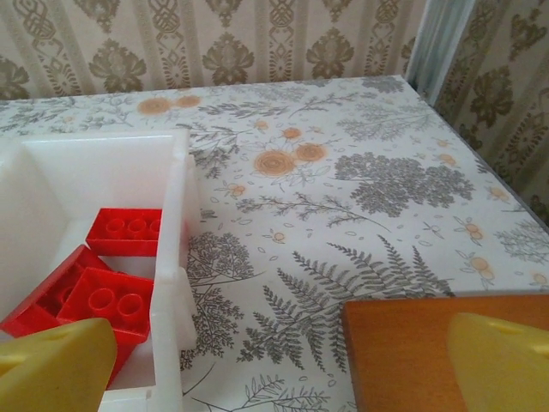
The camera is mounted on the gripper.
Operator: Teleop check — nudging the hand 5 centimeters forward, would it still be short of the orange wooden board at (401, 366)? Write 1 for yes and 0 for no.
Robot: 1
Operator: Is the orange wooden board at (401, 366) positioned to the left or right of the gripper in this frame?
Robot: right
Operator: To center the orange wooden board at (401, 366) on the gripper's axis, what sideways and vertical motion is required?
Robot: right by 6.9 centimeters, then down by 8.9 centimeters
